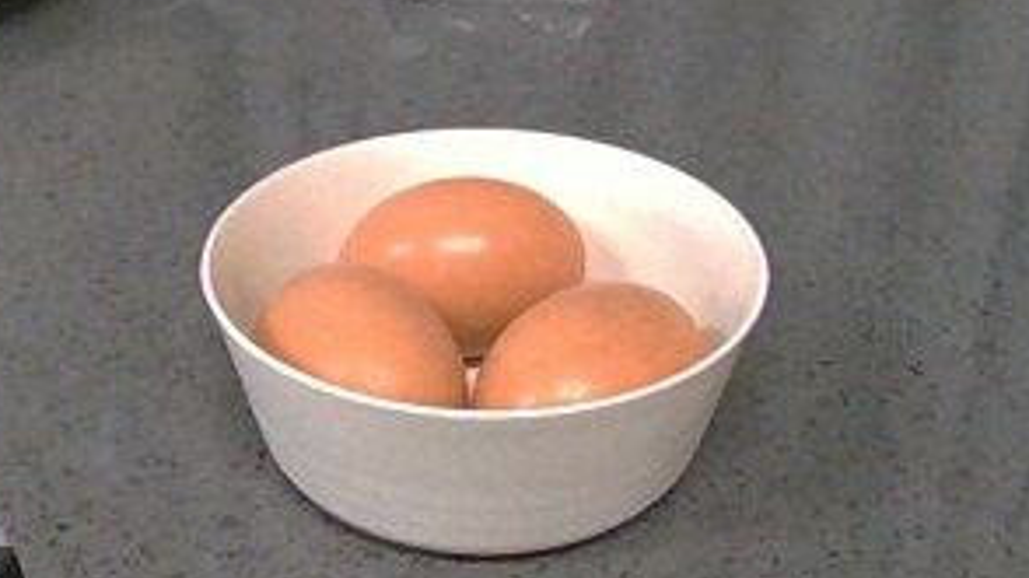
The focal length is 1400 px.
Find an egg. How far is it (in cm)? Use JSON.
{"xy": [596, 341], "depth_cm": 27.0}
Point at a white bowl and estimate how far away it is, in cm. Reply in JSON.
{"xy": [456, 481], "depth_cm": 26.1}
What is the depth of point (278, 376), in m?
0.26
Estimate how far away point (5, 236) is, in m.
0.40
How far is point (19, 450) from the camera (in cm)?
31.4
